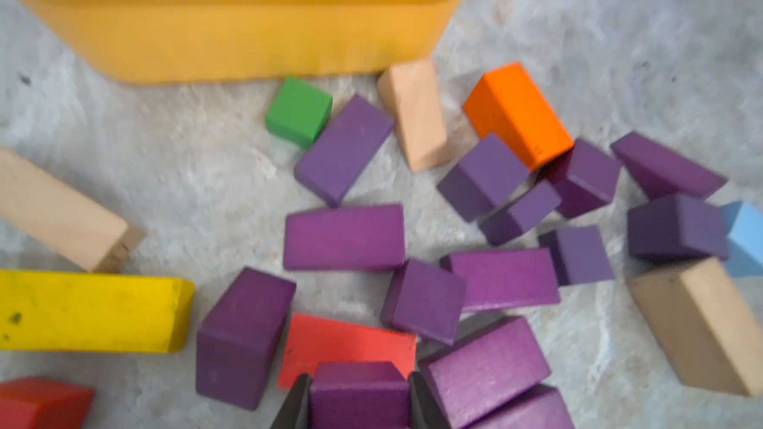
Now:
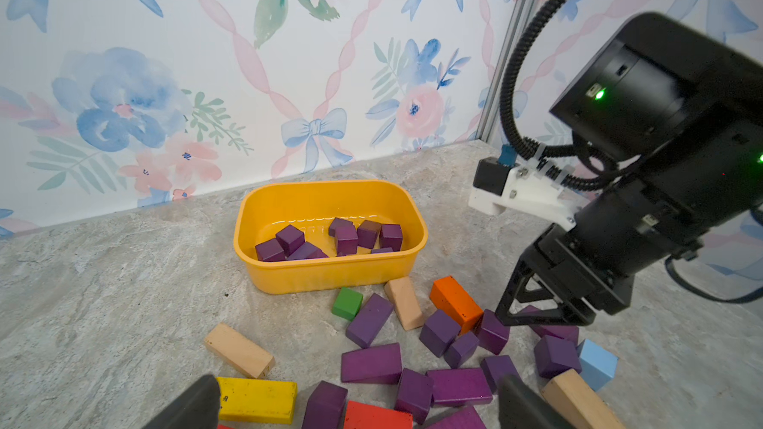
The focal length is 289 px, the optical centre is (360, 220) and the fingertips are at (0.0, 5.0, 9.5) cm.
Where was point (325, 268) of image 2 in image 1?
[234, 15]
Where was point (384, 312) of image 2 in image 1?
[375, 134]
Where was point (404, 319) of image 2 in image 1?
[412, 149]
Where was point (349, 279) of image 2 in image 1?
[304, 58]
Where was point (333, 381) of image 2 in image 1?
[267, 268]
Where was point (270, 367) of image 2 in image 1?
[131, 243]
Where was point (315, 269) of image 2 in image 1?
[210, 15]
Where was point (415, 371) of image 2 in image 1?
[426, 259]
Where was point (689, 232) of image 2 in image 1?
out of view
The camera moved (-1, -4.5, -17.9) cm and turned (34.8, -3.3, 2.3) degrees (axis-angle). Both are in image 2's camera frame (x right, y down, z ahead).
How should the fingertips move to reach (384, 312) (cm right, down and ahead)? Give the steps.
In image 1: (375, 134)
Lens distortion: small
Corrected for the turn = (375, 134) rotated by (-34.8, 3.3, -2.3) degrees = (393, 314)
Parallax in x = 393 - 384 = 9 px, too small to triangulate
Estimated depth ≈ 34.1 cm
Right of the camera ≈ 2.9 cm
Down from the camera ≈ 10.1 cm
Offset = (right, down, depth) - fingertips = (2.9, 10.1, 34.1) - (0.0, 5.0, 9.5) = (2.9, 5.1, 24.6) cm
Between the fingers? no
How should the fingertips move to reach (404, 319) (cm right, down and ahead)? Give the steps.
In image 1: (412, 149)
Lens distortion: small
Corrected for the turn = (412, 149) rotated by (-34.8, 3.3, -2.3) degrees = (433, 329)
Parallax in x = 433 - 404 = 29 px
Pixels from centre = 433 - 360 = 73 px
Depth = (focal length * move right - pixels from centre * move ahead) / parallax = (289 * (-1) - 73 * (-17.9)) / 29 = (-289 - (-1306.7)) / 29 = 1017.7 / 29 = 35.1 cm
Right of the camera ≈ 5.4 cm
Down from the camera ≈ 11.2 cm
Offset = (right, down, depth) - fingertips = (5.4, 11.2, 35.1) - (0.0, 5.0, 9.5) = (5.4, 6.2, 25.6) cm
Between the fingers? no
